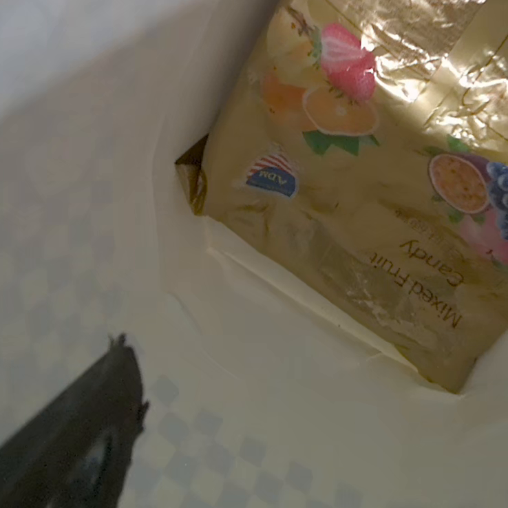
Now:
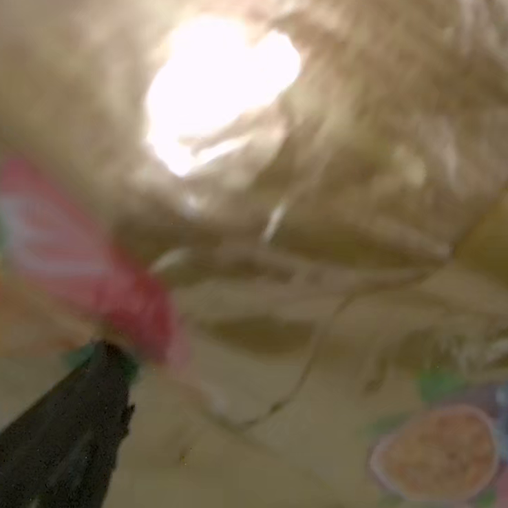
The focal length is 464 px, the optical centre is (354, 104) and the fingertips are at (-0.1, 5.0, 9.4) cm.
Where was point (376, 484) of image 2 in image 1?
[431, 187]
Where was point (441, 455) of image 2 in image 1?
[461, 186]
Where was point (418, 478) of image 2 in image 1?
[449, 190]
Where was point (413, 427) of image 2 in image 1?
[446, 161]
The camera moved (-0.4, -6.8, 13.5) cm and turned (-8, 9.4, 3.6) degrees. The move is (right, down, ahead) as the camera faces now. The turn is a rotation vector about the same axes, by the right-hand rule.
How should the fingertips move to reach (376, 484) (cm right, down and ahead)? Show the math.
Same point in image 1: (431, 187)
Lens distortion: small
With the camera's turn undone = (431, 187) rotated by (8, -9.4, -3.6) degrees = (356, 118)
Disparity in y = 118 - 484 = -366 px
Pixels from centre = 118 - 104 = 14 px
Depth = (focal length * move down - pixels from centre * move ahead) / disparity = (464 * (-6.8) - 14 * 13.5) / (-366) = (-3155.2 - 189) / (-366) = -3344.2 / (-366) = 9.1 cm
Right of the camera ~ 0.4 cm
Down from the camera ~ 7.0 cm
Offset = (right, down, depth) - fingertips = (0.4, 7.0, 9.1) - (-0.1, 5.0, 9.4) = (0.5, 2.0, -0.3) cm
If I closed now, would that point be between the fingertips? maybe
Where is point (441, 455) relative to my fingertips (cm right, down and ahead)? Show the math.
Same point in image 1: (461, 186)
Lens distortion: small
With the camera's turn undone = (461, 186) rotated by (8, -9.4, -3.6) degrees = (385, 115)
Disparity in y = 115 - 455 = -340 px
Pixels from centre = 115 - 104 = 11 px
Depth = (focal length * move down - pixels from centre * move ahead) / disparity = (464 * (-6.8) - 11 * 13.5) / (-340) = (-3155.2 - 148.5) / (-340) = -3303.7 / (-340) = 9.7 cm
Right of the camera ~ 1.8 cm
Down from the camera ~ 6.9 cm
Offset = (right, down, depth) - fingertips = (1.8, 6.9, 9.7) - (-0.1, 5.0, 9.4) = (1.9, 1.9, 0.3) cm
If I closed now, would that point be between the fingertips? maybe
